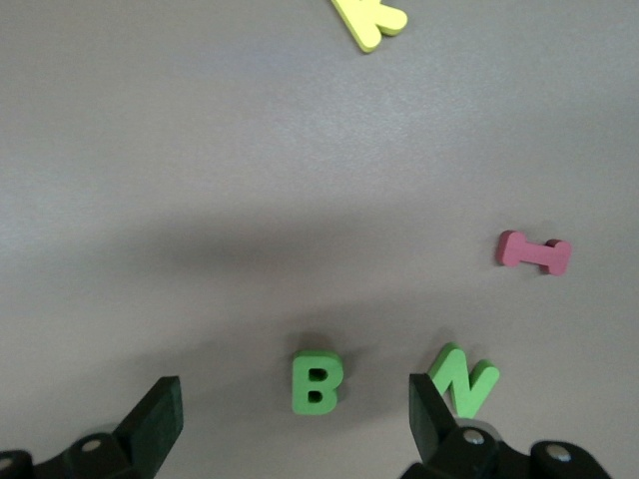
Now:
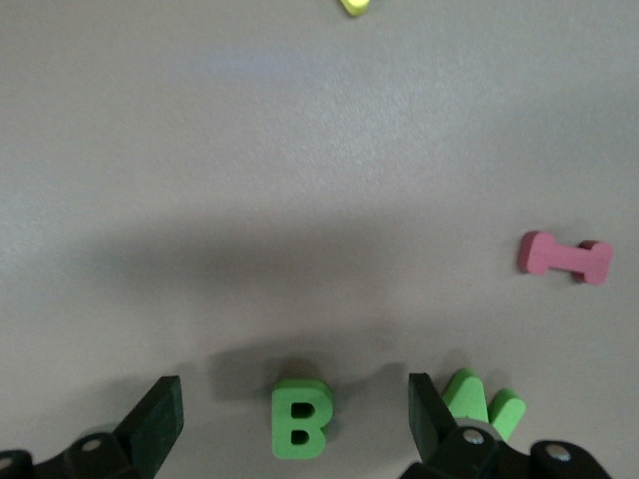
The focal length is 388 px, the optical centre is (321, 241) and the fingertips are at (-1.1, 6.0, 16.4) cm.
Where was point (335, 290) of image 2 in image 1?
[345, 277]
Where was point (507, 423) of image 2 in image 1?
[484, 387]
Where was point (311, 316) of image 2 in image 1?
[324, 298]
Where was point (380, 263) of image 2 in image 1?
[383, 255]
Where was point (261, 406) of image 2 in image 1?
[283, 371]
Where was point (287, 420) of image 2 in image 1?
[305, 382]
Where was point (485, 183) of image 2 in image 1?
[470, 191]
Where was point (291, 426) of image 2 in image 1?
[308, 388]
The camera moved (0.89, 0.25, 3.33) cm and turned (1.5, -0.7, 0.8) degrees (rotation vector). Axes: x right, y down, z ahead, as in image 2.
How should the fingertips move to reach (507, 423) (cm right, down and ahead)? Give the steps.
Match in image 1: (484, 387)
Lens distortion: small
With the camera's turn undone = (484, 387) rotated by (-1.5, 0.7, -0.8) degrees = (493, 397)
Shift in y = 397 - 423 = -26 px
Pixels from centre = 397 - 241 = 156 px
Depth = (focal length · move down - pixels from centre · move ahead) / shift = (388 · 0.25 - 156 · 3.33) / (-26) = (97 - 519.48) / (-26) = -422.48 / (-26) = 16.2 cm
Right of the camera ≈ 7.9 cm
Down from the camera ≈ 7.7 cm
From the fingertips = (right, down, depth) - fingertips = (7.9, 7.7, 16.2) - (-1.1, 6.0, 16.4) = (9.0, 1.7, -0.2) cm
Would the fingertips close on that exact spot? no
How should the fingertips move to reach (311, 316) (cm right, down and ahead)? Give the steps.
Match in image 1: (324, 298)
Lens distortion: small
With the camera's turn undone = (324, 298) rotated by (-1.5, 0.7, -0.8) degrees = (330, 308)
Shift in x = 330 - 311 = 19 px
Pixels from centre = 330 - 321 = 9 px
Depth = (focal length · move right - pixels from centre · move ahead) / shift = (388 · 0.89 - 9 · 3.33) / 19 = (345.32 - 29.97) / 19 = 315.35 / 19 = 16.6 cm
Right of the camera = (x - centre x) · depth / focal length = (311 - 321) · 16.6 / 388 = -0.4 cm
Down from the camera = (y - centre y) · depth / focal length = (316 - 241) · 16.6 / 388 = 3.2 cm
From the fingertips = (right, down, depth) - fingertips = (-0.4, 3.2, 16.6) - (-1.1, 6.0, 16.4) = (0.7, -2.8, 0.2) cm
Would the fingertips close on that exact spot? no
